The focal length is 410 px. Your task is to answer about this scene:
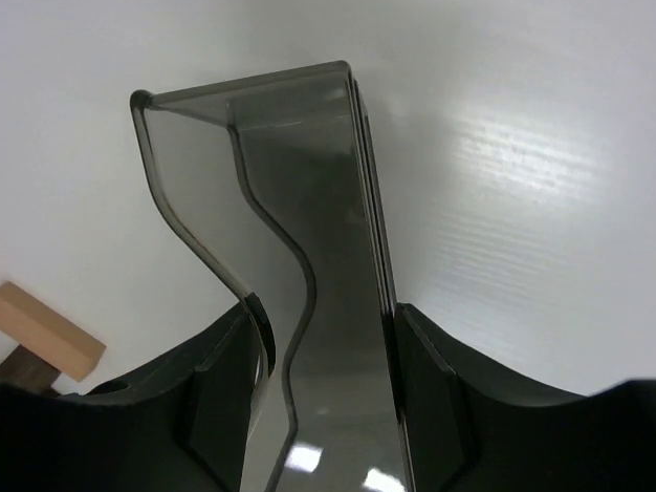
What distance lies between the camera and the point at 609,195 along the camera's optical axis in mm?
181

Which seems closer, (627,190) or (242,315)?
(242,315)

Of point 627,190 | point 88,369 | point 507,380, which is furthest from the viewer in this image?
point 88,369

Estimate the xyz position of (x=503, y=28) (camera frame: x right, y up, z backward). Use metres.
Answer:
(0.073, 0.090, -0.169)

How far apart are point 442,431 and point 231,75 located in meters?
0.180

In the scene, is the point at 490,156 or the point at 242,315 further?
the point at 490,156

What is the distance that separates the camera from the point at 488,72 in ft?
0.575

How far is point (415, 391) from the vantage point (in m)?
0.100

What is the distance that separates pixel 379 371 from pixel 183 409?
0.151 meters

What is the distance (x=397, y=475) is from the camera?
0.210 m

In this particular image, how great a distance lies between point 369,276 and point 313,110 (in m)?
0.079

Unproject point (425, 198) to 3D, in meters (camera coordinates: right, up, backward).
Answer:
(0.047, 0.023, -0.197)

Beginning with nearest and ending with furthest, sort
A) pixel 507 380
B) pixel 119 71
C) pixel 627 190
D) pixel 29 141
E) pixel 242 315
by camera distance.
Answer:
1. pixel 507 380
2. pixel 242 315
3. pixel 627 190
4. pixel 119 71
5. pixel 29 141

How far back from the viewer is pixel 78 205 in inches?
9.30

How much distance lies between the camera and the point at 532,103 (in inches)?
6.92

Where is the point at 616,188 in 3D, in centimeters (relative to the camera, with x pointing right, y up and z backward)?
(12.8, 2.6, -18.0)

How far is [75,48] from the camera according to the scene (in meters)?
0.207

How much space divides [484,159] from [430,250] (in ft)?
0.163

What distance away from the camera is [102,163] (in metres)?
0.225

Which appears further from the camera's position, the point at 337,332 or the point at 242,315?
the point at 337,332

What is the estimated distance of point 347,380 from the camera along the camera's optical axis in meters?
0.209

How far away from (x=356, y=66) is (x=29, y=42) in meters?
0.168

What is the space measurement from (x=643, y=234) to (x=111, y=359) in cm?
30.9
